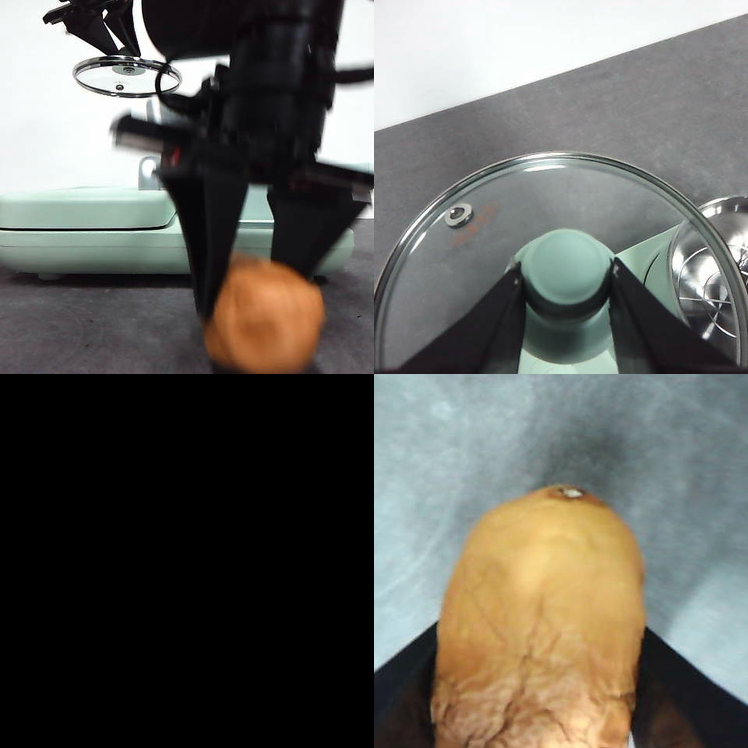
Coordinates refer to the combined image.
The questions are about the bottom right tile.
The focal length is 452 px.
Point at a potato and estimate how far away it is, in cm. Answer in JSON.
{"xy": [537, 626], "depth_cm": 8.2}
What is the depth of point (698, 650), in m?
0.155
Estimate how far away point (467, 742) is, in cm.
8.1
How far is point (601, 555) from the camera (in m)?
0.089
